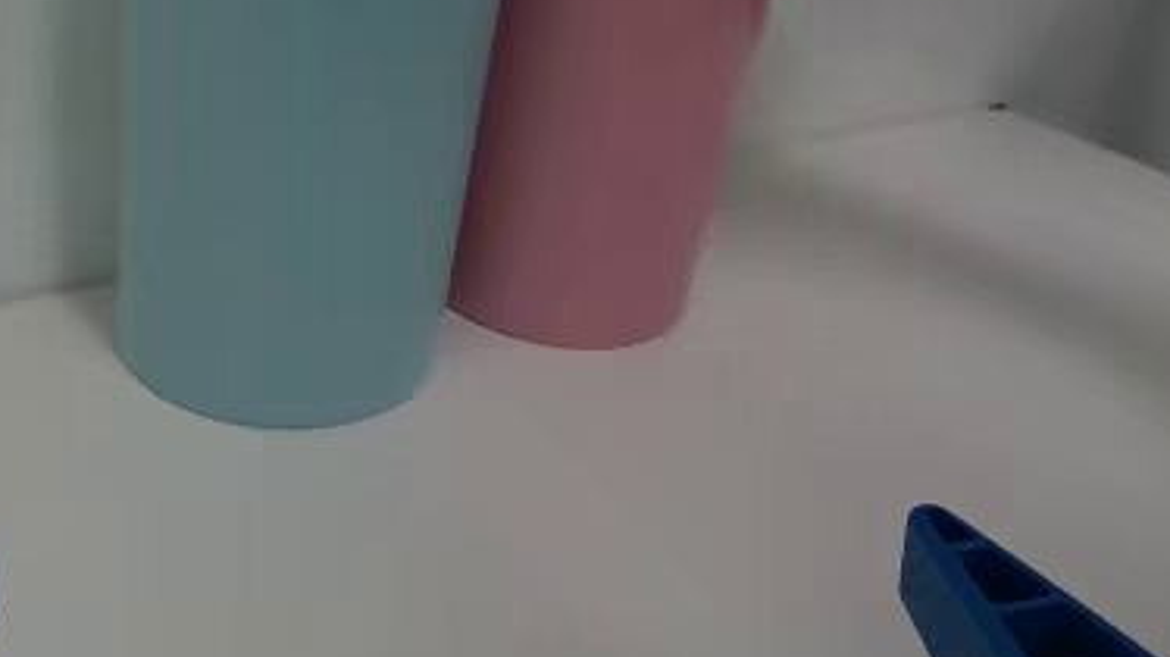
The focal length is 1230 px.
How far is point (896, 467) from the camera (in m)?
0.52
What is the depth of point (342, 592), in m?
0.41
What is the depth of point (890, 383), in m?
0.58
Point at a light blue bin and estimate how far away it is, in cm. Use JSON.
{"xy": [305, 79], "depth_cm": 42.9}
